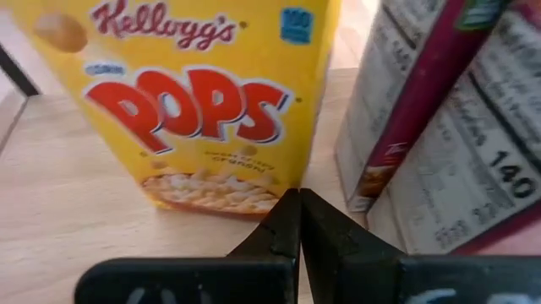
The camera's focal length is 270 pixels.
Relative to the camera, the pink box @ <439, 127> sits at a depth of 8.0 cm.
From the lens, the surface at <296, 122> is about 8.1 cm away.
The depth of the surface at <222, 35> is 6.1 cm.
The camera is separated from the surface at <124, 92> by 7.8 cm.
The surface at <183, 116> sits 8.3 cm from the camera.
